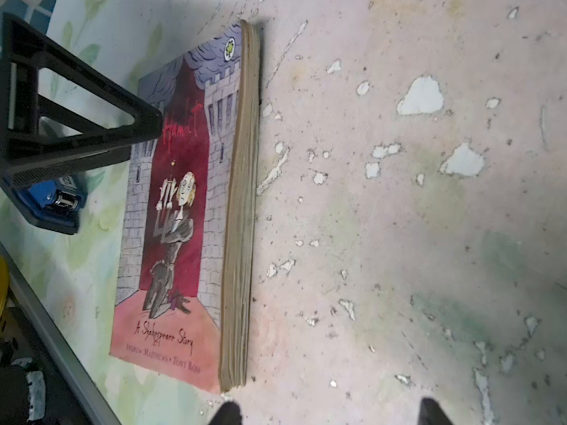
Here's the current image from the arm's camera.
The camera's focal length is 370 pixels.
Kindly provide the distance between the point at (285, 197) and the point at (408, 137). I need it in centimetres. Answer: about 7.4 cm
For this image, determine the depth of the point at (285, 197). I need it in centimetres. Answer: about 20.8 cm
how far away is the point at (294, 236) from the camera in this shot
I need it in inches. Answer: about 7.9 in
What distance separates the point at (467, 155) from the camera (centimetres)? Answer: about 14.9 cm
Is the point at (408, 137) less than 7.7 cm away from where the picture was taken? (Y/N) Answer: N
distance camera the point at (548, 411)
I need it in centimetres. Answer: about 12.1 cm
